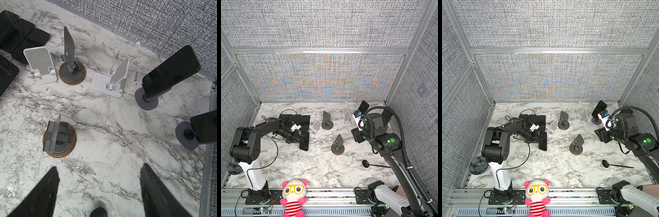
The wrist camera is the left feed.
### Work out how far left or right the ribbed white stand seen at (40, 63) is from the claw. Measure in cm. Tell me briefly.
16.1 centimetres left, approximately.

### left or right to line up w/ the plain white stand seen at (113, 80)? Tell me briefly.
The plain white stand seen at (113, 80)? right.

### tcp to the plain white stand seen at (113, 80) along the approach axis, how far
Measure in cm. Tell me briefly.
About 30.4 centimetres along the axis.

### Seen from my wrist camera, is the ribbed white stand seen at (40, 63) above or below my line, and how far? Measure in cm. Tell me briefly.
Looks like 2.3 centimetres up.

### Looking down the gripper's axis, how far ahead of the tips is the ribbed white stand seen at (40, 63)? Measure in cm. Tell me briefly.
Looks like 32.0 centimetres.

